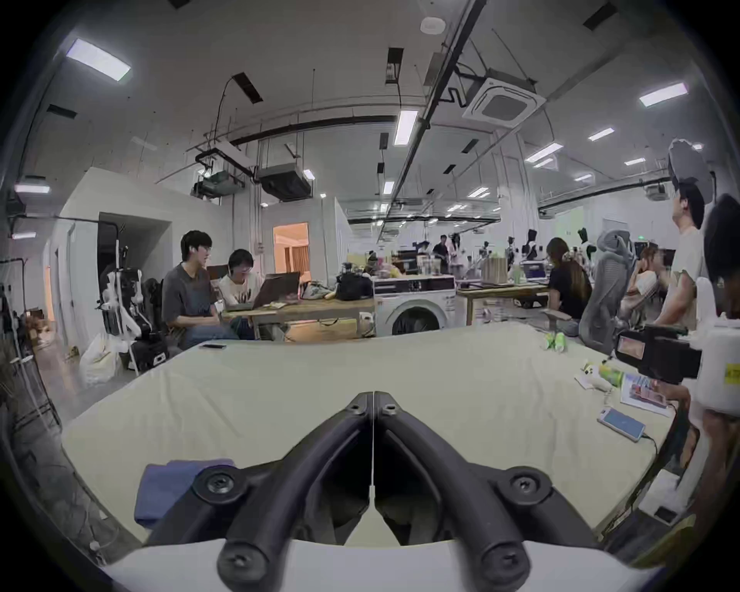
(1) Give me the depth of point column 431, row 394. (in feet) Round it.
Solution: The camera is 2ft from point column 431, row 394.
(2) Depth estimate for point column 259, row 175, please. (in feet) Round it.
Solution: Around 14ft.
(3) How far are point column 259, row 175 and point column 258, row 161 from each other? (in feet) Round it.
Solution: The distance is about 4ft.
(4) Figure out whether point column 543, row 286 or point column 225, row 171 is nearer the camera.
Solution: Point column 543, row 286, it seems.
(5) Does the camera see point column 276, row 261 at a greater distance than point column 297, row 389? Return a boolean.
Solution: True
